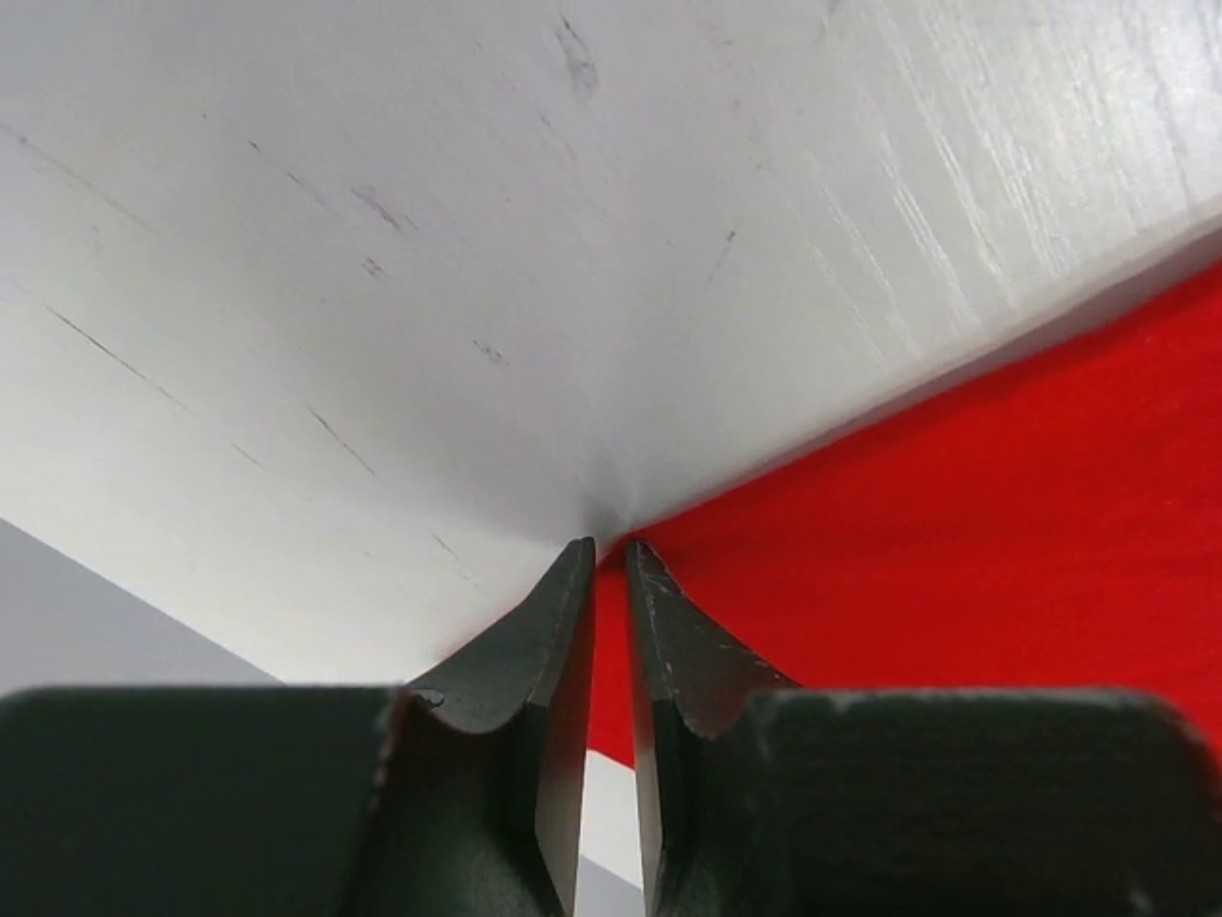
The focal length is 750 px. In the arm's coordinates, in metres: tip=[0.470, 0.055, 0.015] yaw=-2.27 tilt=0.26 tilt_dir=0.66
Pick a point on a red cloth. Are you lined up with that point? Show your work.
Red cloth: at (955, 516)
Where the gripper would land: (612, 542)
Error right in the image ≈ 0.058 m
Error up in the image ≈ 0.027 m
Image right, in the arm's axes = (cos(yaw), sin(yaw)) = (cos(-2.27), sin(-2.27)) = (-0.644, -0.765)
Image up, in the arm's axes = (-sin(yaw), cos(yaw)) = (0.765, -0.644)
Move = error right × image right + error up × image up = 0.058 × (-0.644, -0.765) + 0.027 × (0.765, -0.644) = (-0.017, -0.062) m
Target = tip + move = (0.470, 0.055) + (-0.017, -0.062) = (0.453, -0.007) m
Distance to move = √((-0.017)² + (-0.062)²) = 0.064 m
Lined up (within 0.02 m)? 0.064 ≥ 0.02, so no
